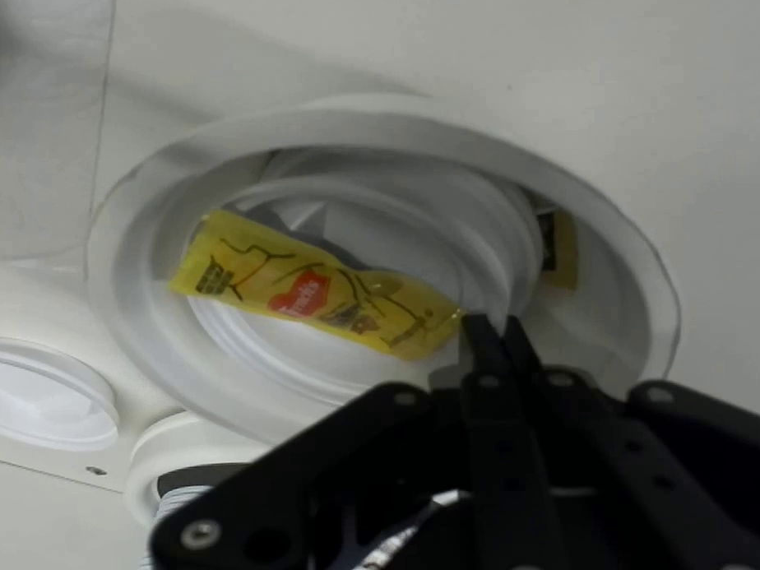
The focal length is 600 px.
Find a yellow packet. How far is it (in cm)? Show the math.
Pixel: (324, 286)
Edges: (308, 325), (329, 252)
Span in the image = √((329 − 308)² + (325 − 252)²) = 76 px
Physical span ≈ 2.3 cm
Depth = focal length × physical span ÷ span in the image = 600 × 2.3 ÷ 76 = 18.2 cm
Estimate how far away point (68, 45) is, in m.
0.162
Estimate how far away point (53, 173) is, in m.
0.198
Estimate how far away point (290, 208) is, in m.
0.169
